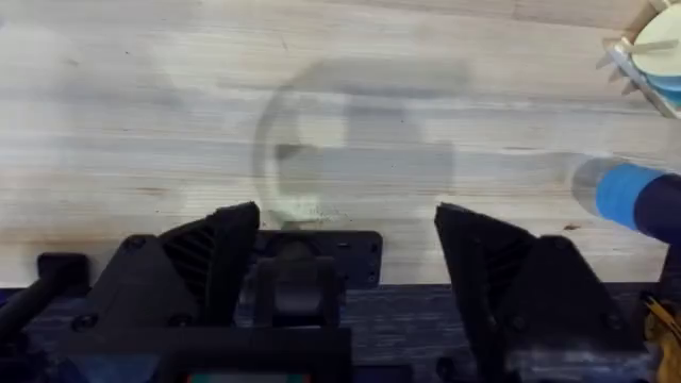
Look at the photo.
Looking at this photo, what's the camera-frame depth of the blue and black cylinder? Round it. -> approximately 0.42 meters
